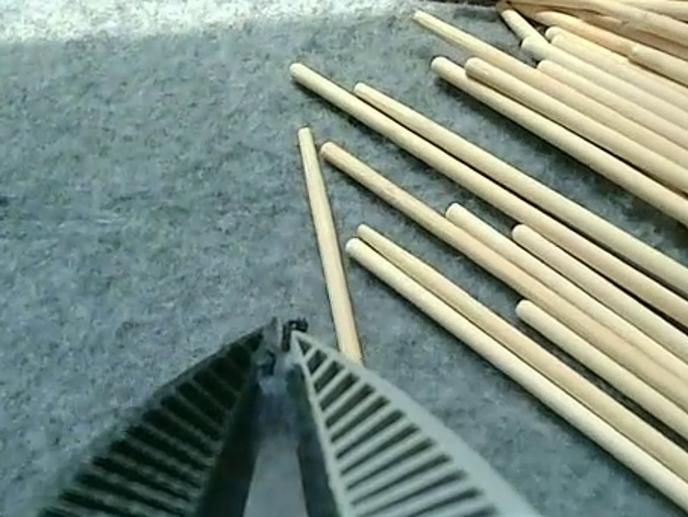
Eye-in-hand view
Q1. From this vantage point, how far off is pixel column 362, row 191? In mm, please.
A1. About 209 mm.

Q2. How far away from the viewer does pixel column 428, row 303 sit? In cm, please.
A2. Close to 18.8 cm.

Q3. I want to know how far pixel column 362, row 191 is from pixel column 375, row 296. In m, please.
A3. About 0.034 m.

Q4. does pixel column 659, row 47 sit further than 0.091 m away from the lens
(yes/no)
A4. yes

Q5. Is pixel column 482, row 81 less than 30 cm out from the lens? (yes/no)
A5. yes

